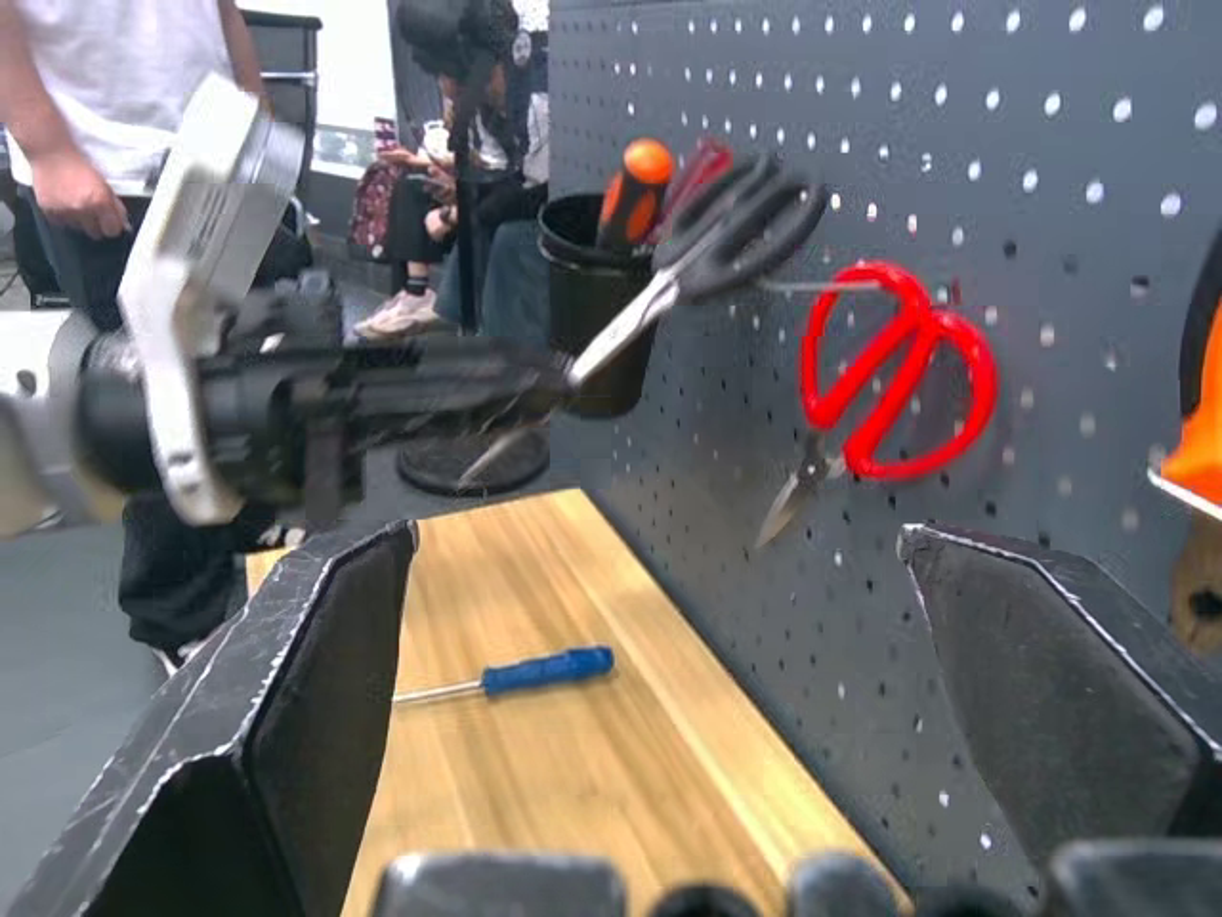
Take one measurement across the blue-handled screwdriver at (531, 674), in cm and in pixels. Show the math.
Actual size ≈ 13.6 cm
Endpoints: (404, 702), (613, 657)
Size in the image = √((613 − 404)² + (702 − 657)²) = 214 px
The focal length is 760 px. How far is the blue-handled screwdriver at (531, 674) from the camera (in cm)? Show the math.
Depth = focal length × actual size ÷ size in the image = 760 × 13.6 ÷ 214 = 48.3 cm
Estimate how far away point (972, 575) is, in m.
0.090
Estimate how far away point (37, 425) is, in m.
0.243
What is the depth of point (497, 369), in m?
0.258
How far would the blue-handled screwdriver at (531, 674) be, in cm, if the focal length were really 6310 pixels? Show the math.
Depth = focal length × actual size ÷ size in the image = 6310 × 13.6 ÷ 214 = 401.0 cm
